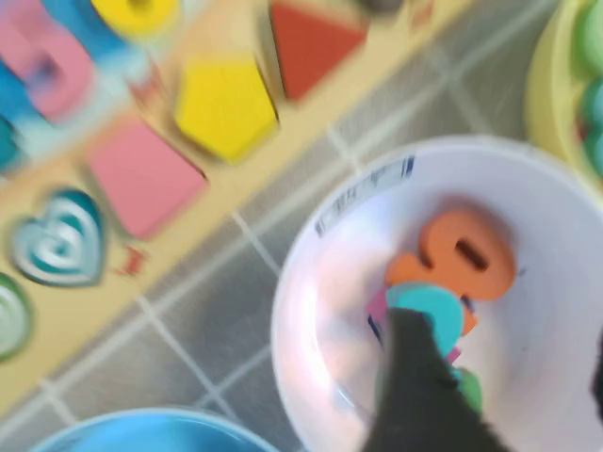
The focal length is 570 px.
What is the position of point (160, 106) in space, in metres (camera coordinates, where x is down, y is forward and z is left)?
(-0.049, 0.223, 0.055)

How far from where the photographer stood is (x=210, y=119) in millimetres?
217

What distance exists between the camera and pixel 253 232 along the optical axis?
0.226 meters

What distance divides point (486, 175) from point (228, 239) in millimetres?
99

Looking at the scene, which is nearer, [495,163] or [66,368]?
[495,163]

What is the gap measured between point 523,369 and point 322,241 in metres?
0.094

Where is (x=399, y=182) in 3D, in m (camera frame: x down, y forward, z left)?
(-0.018, 0.202, -0.034)

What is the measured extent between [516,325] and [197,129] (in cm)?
14.4

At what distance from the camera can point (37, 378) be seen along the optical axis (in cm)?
22.4

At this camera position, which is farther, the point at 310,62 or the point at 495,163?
the point at 310,62

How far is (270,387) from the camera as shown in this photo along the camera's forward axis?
0.742 feet

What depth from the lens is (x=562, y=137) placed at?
0.666 feet

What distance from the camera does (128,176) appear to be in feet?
0.711

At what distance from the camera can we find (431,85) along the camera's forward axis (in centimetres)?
22.8

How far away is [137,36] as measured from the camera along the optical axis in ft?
0.722

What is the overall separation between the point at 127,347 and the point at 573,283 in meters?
0.167

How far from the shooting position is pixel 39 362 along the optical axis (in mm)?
224

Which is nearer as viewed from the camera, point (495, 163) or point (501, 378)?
point (495, 163)

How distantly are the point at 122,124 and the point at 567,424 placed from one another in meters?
0.193

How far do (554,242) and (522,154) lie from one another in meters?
0.037

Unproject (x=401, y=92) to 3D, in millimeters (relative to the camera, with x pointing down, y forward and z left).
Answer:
(-55, 227, -39)
